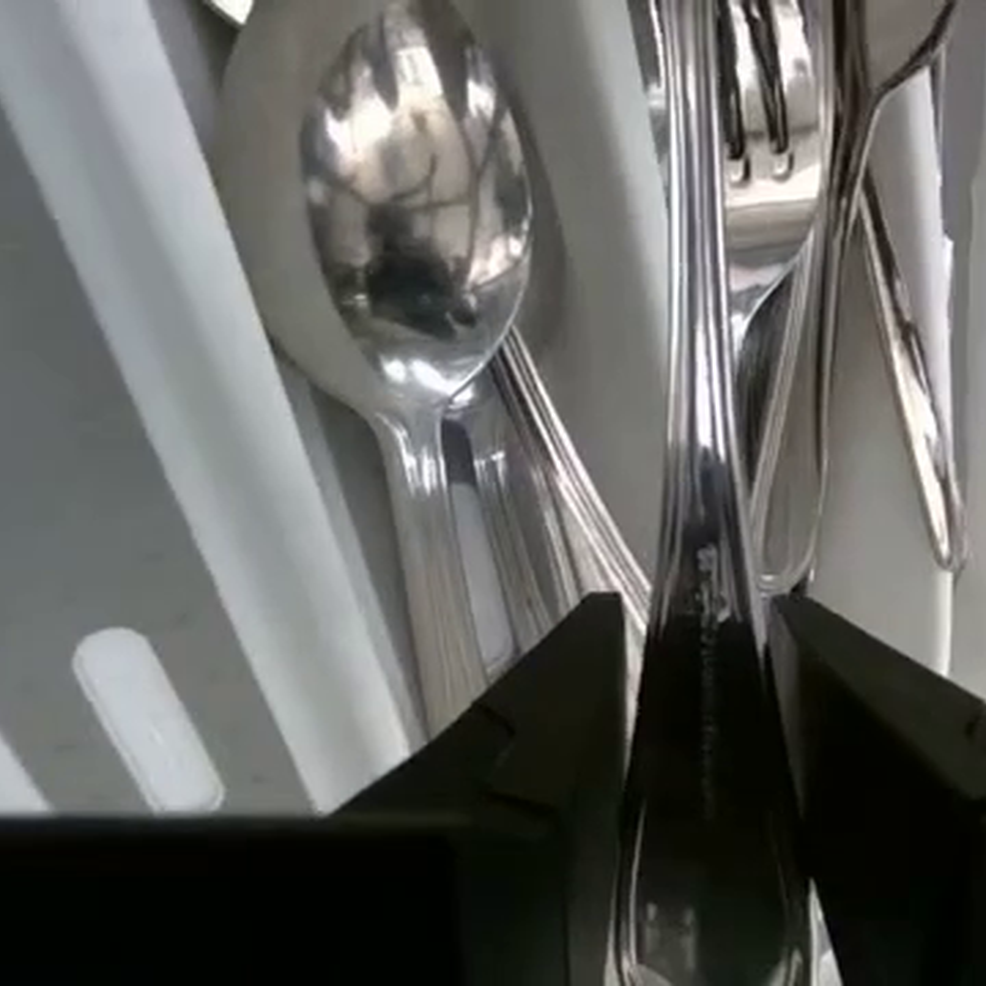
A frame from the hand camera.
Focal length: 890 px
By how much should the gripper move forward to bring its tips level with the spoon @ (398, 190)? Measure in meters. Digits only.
0.027

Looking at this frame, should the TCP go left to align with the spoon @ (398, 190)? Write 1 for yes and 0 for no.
1

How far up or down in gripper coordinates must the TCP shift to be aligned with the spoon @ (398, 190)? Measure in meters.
up: 0.052

